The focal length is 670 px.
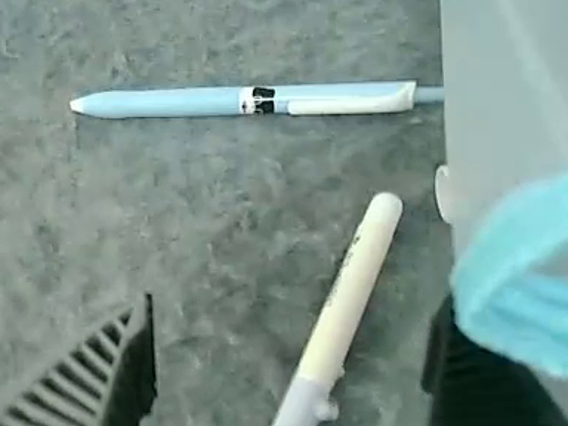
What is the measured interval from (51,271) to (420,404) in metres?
0.133

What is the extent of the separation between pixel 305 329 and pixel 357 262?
0.091 feet

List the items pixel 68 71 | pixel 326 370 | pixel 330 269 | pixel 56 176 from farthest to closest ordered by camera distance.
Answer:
pixel 68 71 → pixel 56 176 → pixel 330 269 → pixel 326 370

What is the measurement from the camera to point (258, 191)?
0.245 meters

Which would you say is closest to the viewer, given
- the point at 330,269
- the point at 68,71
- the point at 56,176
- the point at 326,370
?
the point at 326,370

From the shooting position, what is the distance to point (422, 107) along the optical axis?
0.845 ft

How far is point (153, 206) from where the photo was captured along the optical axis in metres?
0.245

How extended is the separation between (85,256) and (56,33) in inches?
4.33

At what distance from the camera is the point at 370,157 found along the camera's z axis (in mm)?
249

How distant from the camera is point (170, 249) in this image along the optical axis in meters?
0.237

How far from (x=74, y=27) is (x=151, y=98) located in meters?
0.059

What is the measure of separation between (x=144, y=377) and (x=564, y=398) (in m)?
0.145

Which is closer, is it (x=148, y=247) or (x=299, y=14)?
(x=148, y=247)

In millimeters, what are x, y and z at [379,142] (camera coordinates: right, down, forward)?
(35, -26, 252)

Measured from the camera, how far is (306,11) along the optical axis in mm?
283

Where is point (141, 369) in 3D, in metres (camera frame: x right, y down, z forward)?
(-0.025, 0.027, 0.116)

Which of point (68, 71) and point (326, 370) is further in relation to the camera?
point (68, 71)

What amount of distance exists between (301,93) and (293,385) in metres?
0.110

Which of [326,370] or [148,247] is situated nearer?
[326,370]

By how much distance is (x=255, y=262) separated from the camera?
232mm

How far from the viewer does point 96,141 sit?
259 mm

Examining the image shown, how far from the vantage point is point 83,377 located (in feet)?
0.329

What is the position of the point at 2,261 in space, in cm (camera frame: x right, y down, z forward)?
(-10.3, 1.8, 23.8)
